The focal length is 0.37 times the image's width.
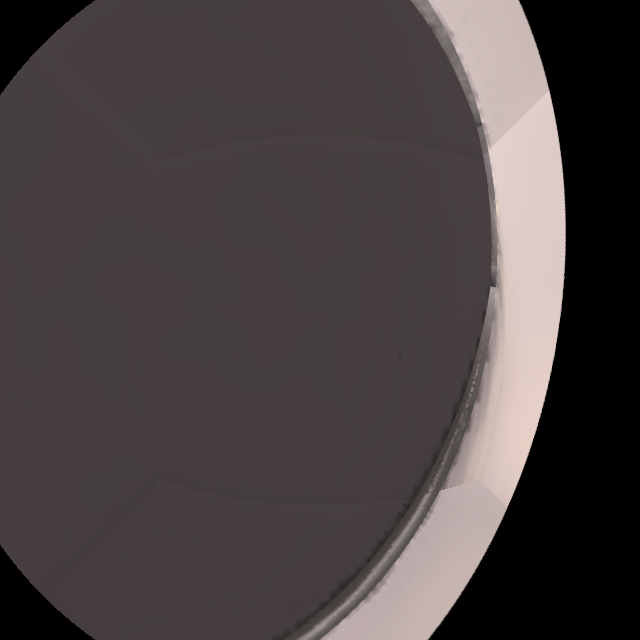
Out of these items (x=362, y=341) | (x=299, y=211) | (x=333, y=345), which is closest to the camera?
(x=299, y=211)

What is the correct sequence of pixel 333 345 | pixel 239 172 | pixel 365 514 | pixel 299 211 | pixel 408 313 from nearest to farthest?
pixel 239 172, pixel 299 211, pixel 333 345, pixel 408 313, pixel 365 514

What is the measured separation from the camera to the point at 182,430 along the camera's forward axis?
0.085 m

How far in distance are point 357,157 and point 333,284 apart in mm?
102

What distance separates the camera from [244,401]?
110mm

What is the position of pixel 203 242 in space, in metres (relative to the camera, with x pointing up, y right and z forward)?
(0.031, -0.047, 0.084)

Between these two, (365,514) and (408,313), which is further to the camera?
(365,514)

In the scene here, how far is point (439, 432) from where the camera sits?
0.748 meters

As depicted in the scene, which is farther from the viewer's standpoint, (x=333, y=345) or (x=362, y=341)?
(x=362, y=341)

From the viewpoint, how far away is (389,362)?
23.3cm

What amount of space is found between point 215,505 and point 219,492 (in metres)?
0.011

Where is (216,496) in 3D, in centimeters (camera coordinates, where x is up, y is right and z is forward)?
(-10.1, -5.9, 10.0)

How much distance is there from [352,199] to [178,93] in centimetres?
12.8

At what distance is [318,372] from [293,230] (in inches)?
3.47

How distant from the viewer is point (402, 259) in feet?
0.729

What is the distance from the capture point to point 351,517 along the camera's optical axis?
0.261 m

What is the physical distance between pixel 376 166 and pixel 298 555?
1.359 feet

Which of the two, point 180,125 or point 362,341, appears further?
point 362,341

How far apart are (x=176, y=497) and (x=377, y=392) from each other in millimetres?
195

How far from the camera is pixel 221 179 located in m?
0.082

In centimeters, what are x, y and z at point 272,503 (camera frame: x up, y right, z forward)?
(-13.5, -3.5, 13.4)

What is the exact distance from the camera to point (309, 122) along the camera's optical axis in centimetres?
10.9

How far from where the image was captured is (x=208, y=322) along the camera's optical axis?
9.1 cm
